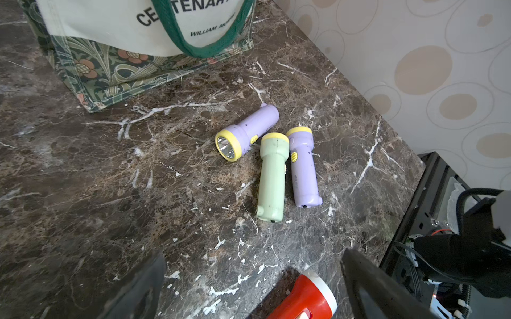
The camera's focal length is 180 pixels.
<question>If the photo is rotated 90 degrees clockwise, which ends up farther right: the pale green flashlight at 274,141 or the red flashlight at 309,302?</question>
<answer>the pale green flashlight</answer>
<question>Sorting the lilac flashlight at 307,198 and the pale green flashlight at 274,141 by pixel row counted from the top, largest first, which ends up first in the list: the pale green flashlight at 274,141 or the lilac flashlight at 307,198?</question>
<answer>the lilac flashlight</answer>
<question>Seen from the wrist camera, if a straight sideways move brings the gripper against the lilac flashlight at 307,198, which side of the lilac flashlight at 307,198, right or left, gets touched?</question>
<answer>left</answer>
